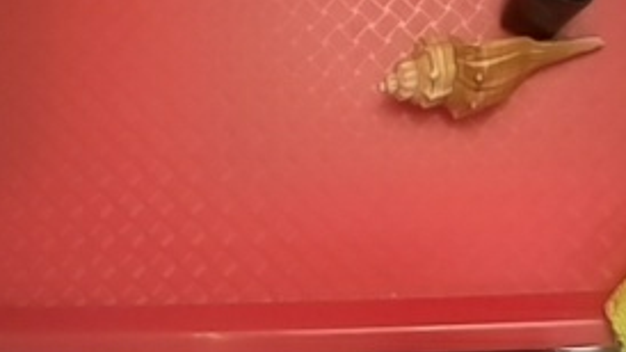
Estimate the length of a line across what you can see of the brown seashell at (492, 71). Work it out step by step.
Actual span ≈ 2.4 cm
Endpoints: (492, 40), (492, 108)
Apparent span = 108 - 40 = 68 px
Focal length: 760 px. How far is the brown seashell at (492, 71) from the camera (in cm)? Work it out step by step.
Distance from the camera = focal length · actual span / apparent span = 760 · 2.4 / 68 = 26.8 cm
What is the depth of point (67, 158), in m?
0.277
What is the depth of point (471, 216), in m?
0.279
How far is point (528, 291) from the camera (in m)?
0.278
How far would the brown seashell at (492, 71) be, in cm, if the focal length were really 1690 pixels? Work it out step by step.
Distance from the camera = focal length · actual span / apparent span = 1690 · 2.4 / 68 = 59.6 cm
